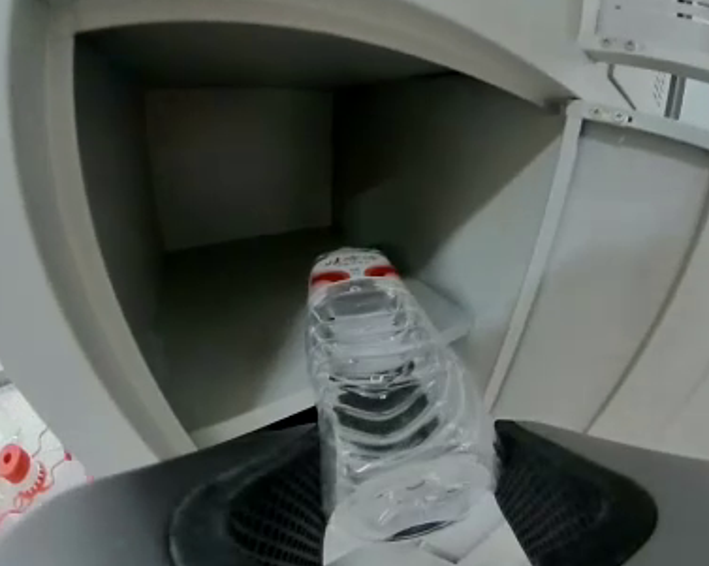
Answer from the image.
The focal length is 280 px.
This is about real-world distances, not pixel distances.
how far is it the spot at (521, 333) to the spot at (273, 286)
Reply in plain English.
Looks like 26.9 cm.
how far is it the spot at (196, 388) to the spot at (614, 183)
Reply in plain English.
Looks like 31.8 cm.
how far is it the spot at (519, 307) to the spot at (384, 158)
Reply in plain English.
Looks like 25.5 cm.
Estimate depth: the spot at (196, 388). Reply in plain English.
The camera is 19.4 cm from the spot at (196, 388).
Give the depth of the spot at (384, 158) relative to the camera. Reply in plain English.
Somewhere near 35.2 cm.
